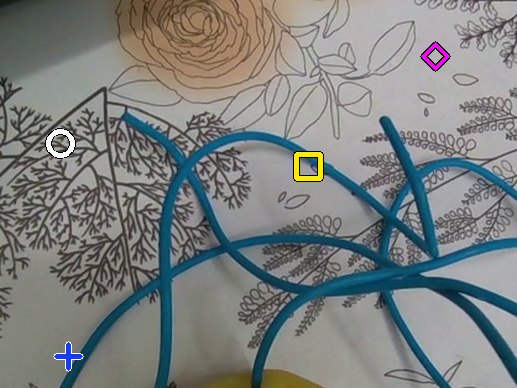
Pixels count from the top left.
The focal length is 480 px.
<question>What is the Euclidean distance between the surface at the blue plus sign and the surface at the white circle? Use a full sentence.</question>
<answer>The distance separating the surface at the blue plus sign and the surface at the white circle is roughly 4.4cm.</answer>
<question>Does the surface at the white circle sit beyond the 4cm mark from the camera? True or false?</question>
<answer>True</answer>
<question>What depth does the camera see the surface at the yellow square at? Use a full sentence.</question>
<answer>From the viewpoint of this photo, the surface at the yellow square is 11.1cm away.</answer>
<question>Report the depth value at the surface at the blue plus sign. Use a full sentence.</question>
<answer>In camera coordinates, the surface at the blue plus sign has a depth of 9.0cm.</answer>
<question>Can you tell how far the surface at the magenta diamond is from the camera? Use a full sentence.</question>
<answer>By my estimate, the surface at the magenta diamond is 12.7cm from the camera.</answer>
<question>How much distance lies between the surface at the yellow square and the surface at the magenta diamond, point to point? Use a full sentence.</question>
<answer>The distance from the surface at the yellow square to the surface at the magenta diamond is 4.8cm.</answer>
